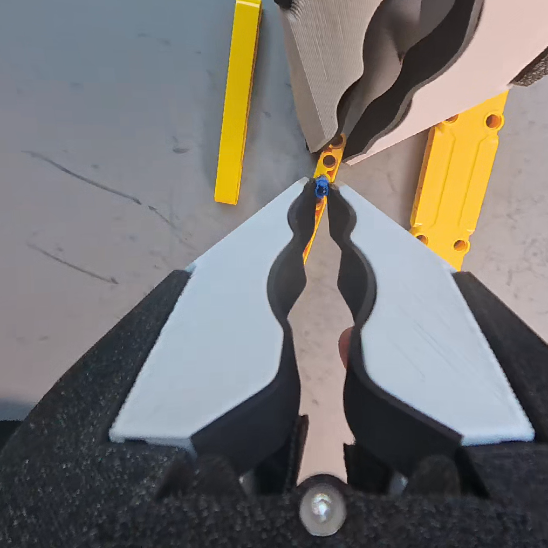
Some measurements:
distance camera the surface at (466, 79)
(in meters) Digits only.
0.103
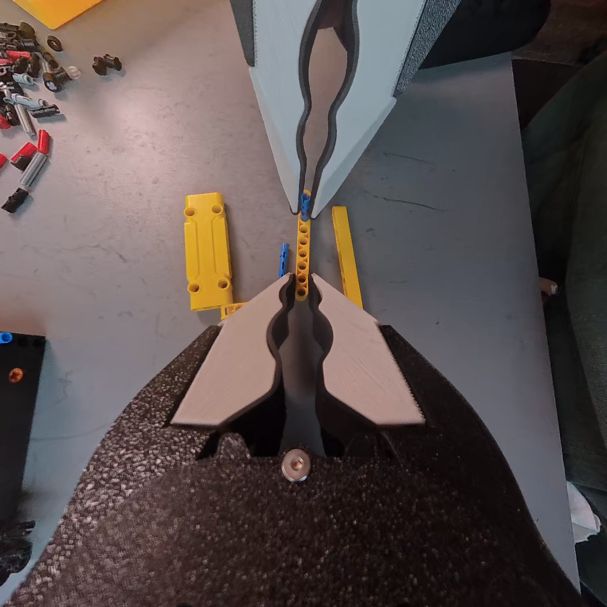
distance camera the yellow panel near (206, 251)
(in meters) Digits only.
0.150
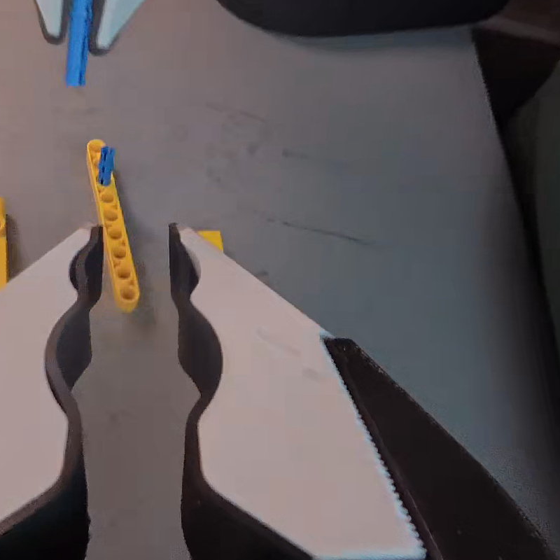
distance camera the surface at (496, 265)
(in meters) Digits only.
0.256
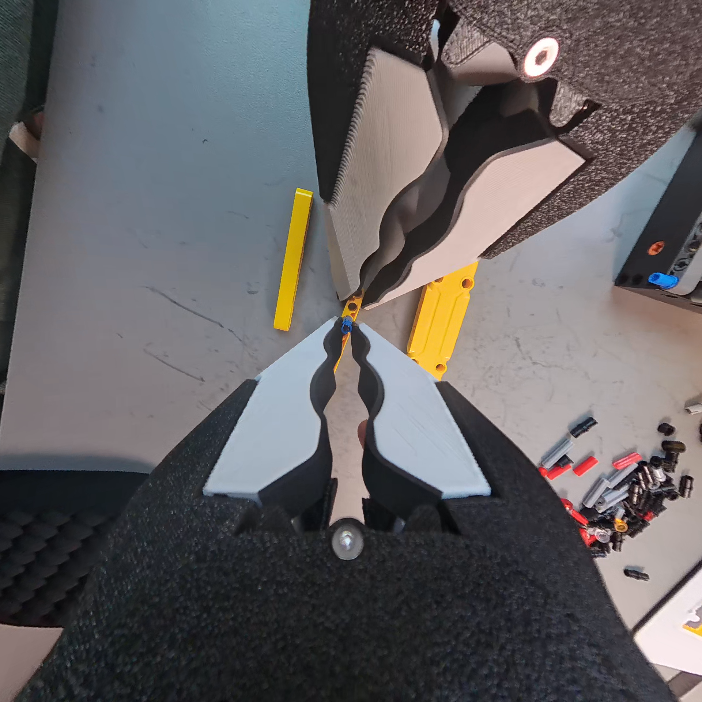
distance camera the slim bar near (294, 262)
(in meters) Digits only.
0.151
